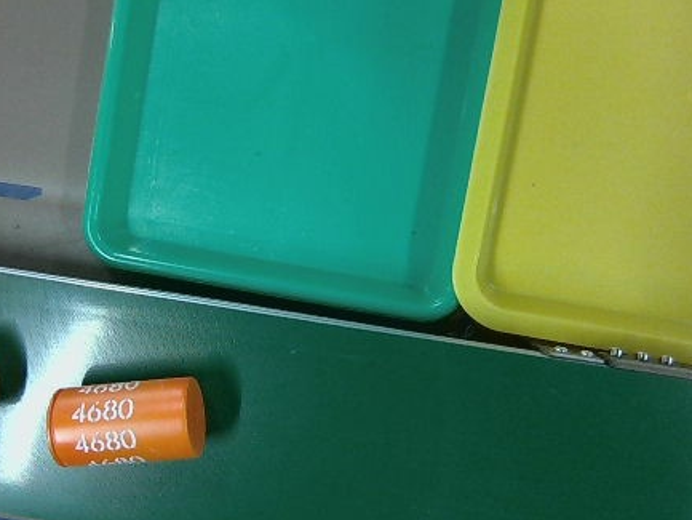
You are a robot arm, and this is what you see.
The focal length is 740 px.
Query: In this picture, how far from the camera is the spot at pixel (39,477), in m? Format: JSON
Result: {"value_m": 0.435}
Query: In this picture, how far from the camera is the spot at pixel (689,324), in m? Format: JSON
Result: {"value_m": 0.493}
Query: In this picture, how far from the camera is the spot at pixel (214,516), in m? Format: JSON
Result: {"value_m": 0.434}
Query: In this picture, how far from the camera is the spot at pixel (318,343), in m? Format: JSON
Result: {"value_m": 0.430}
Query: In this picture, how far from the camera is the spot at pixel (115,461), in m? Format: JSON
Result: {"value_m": 0.416}
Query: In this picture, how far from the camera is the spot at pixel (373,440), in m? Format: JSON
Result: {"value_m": 0.431}
